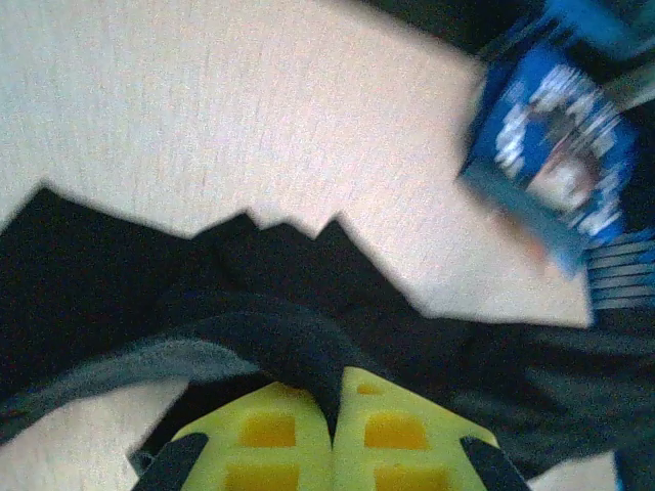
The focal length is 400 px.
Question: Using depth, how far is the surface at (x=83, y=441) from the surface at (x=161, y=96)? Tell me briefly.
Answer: From the surface at (x=83, y=441) to the surface at (x=161, y=96) it is 290 mm.

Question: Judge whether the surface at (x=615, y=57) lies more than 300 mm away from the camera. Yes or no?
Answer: Yes

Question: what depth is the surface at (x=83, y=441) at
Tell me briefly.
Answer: In this image, the depth of the surface at (x=83, y=441) is roughly 284 mm.

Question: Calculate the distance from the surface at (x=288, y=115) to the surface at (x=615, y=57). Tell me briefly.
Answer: The surface at (x=288, y=115) and the surface at (x=615, y=57) are 560 mm apart.

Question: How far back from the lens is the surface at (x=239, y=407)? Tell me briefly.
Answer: The surface at (x=239, y=407) appears at a camera distance of 71 mm.

